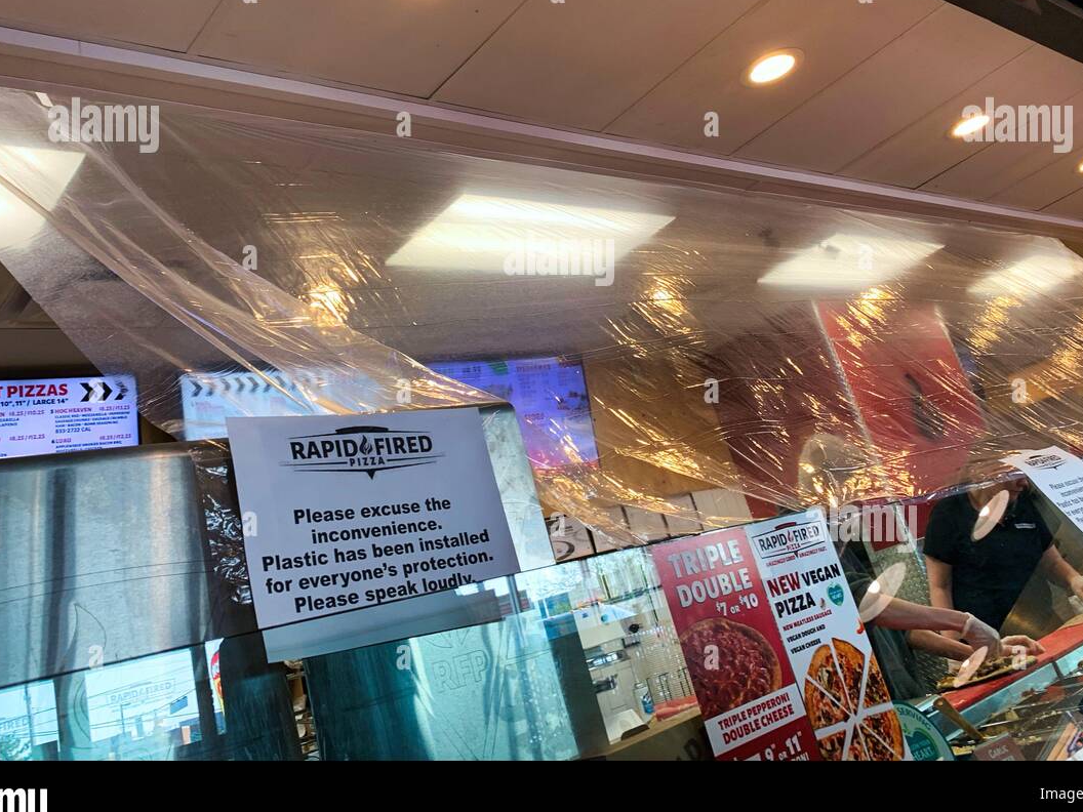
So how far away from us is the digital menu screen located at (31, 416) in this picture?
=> 15.3 feet.
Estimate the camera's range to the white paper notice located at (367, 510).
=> 4.5 feet.
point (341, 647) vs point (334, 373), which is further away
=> Point (334, 373).
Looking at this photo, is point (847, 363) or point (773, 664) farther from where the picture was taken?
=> Point (847, 363).
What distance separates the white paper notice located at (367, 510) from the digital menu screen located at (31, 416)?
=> 12.3 feet.
